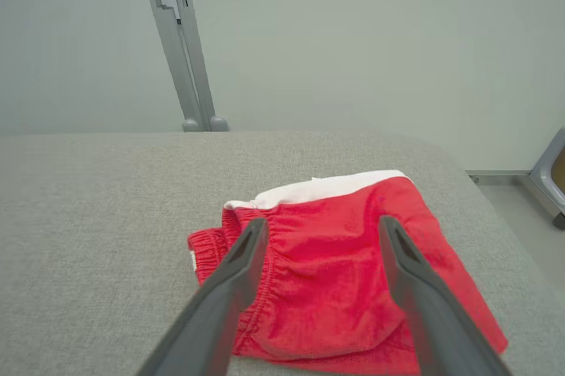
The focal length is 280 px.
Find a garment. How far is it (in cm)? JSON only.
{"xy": [324, 324], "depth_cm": 15.3}
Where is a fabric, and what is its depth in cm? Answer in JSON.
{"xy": [76, 206], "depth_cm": 24.6}
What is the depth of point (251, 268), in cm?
8.3
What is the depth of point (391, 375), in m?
0.163
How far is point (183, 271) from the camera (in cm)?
20.4
